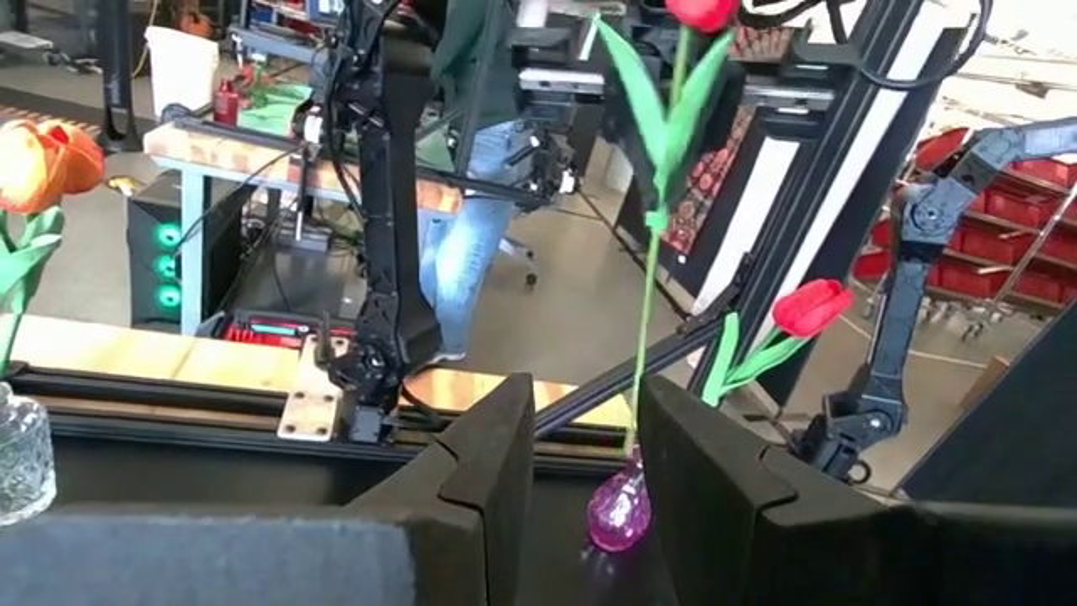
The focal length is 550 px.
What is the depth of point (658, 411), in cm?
9.0
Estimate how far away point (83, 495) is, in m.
0.443
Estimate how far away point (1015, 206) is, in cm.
417.3
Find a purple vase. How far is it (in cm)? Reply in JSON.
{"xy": [618, 507], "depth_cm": 53.0}
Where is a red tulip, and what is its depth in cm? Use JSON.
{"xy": [810, 308], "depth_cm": 36.7}
